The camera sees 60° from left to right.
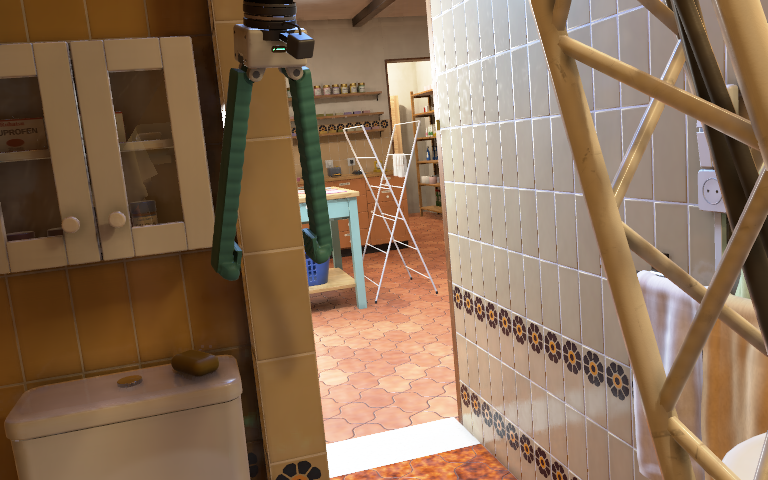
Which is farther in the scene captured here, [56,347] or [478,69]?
[478,69]

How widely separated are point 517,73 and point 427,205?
8.505 meters

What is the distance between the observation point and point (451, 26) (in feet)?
7.484

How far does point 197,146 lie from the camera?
1.119 meters

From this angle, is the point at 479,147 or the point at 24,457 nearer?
the point at 24,457

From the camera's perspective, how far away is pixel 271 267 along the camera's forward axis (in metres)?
1.190

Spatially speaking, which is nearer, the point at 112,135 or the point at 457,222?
the point at 112,135

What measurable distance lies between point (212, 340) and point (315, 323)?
10.429 feet

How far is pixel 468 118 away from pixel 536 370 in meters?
0.863

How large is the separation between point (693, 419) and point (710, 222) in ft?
1.217

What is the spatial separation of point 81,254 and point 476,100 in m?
1.427

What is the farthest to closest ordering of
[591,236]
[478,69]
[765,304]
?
[478,69]
[591,236]
[765,304]

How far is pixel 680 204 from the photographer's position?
131.7 centimetres

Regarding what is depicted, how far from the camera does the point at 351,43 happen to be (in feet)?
23.517

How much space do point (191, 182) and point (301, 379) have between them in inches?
16.23

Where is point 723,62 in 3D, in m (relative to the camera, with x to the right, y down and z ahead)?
(0.601, -0.314, 1.167)

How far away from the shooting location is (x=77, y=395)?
3.689ft

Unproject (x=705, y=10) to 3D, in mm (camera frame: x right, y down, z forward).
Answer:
(580, -414, 1191)

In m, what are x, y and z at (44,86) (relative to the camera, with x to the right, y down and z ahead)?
(-0.537, -0.243, 1.043)

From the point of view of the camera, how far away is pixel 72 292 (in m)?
1.212

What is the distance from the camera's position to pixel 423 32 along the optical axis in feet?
24.209

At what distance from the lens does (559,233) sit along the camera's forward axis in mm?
1773

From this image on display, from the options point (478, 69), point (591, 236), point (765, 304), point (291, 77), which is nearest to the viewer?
point (765, 304)
